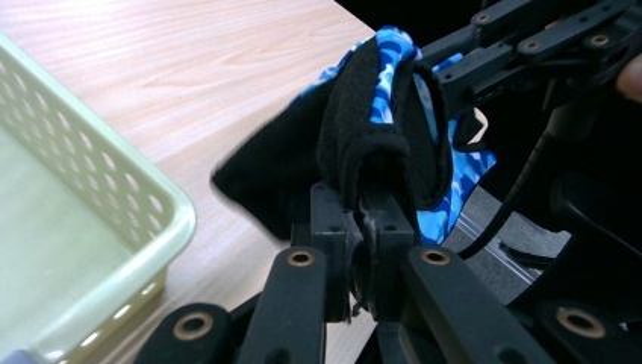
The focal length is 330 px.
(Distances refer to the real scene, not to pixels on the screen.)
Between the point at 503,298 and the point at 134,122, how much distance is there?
137.1 centimetres

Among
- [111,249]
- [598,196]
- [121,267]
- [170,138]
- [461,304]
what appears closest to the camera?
[461,304]

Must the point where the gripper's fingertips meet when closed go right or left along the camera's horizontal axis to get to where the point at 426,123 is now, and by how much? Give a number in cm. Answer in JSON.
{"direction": "right", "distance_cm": 2.8}

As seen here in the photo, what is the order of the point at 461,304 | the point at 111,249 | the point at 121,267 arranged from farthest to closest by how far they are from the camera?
the point at 111,249 → the point at 121,267 → the point at 461,304

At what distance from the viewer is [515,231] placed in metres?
1.478

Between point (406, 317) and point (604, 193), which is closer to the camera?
point (406, 317)

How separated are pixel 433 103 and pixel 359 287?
83mm

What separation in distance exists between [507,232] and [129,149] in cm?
161.6

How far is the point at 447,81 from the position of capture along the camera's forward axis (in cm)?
13.0

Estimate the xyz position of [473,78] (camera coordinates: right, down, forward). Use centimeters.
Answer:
(6.1, -4.2, 13.1)

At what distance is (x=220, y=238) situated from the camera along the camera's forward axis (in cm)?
21.9

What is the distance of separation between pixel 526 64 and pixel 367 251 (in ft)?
0.359

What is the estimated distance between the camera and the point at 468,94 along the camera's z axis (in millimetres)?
134

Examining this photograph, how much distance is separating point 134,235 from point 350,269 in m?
0.149

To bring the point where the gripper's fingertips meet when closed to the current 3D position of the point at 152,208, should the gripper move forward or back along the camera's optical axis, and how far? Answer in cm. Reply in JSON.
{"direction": "forward", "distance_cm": 3.3}

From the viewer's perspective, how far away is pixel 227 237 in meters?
0.222

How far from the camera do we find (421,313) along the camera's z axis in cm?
6.2

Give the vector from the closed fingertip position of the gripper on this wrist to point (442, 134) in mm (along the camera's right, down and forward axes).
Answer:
(35, -25, 8)

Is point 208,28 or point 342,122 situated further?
point 208,28

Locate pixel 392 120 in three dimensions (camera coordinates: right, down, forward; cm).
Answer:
(2.0, -1.7, 9.2)

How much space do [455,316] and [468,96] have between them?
4.22 inches

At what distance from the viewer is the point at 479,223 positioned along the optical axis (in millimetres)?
1468

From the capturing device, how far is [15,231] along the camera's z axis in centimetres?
17.6

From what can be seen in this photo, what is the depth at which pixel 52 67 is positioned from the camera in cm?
24.7

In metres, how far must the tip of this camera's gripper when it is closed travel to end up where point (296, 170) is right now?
0.026

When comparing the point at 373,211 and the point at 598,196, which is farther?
the point at 598,196

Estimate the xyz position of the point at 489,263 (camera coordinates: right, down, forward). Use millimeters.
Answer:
(680, 326, 1319)
